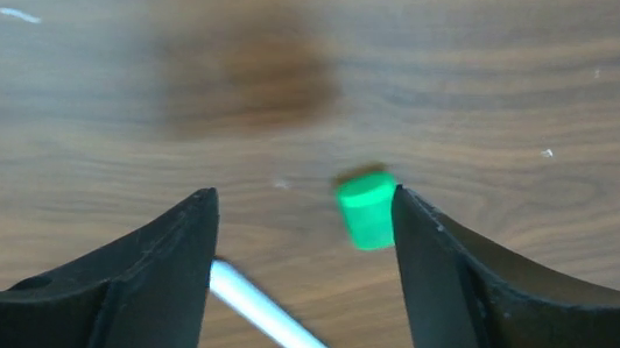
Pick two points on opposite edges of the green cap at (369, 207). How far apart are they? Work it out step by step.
Actual size ≈ 3.4 cm
Endpoints: (364, 176), (376, 250)
Apparent size = √((376 - 364)² + (250 - 176)²) = 75 px
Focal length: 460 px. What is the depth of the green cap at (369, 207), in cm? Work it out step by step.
Depth = focal length × actual size / apparent size = 460 × 3.4 / 75 = 20.9 cm
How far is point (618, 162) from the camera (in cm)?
22.9
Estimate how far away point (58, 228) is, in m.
0.201
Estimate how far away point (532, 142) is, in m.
0.216
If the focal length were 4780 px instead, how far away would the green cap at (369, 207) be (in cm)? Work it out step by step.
Depth = focal length × actual size / apparent size = 4780 × 3.4 / 75 = 216.7 cm
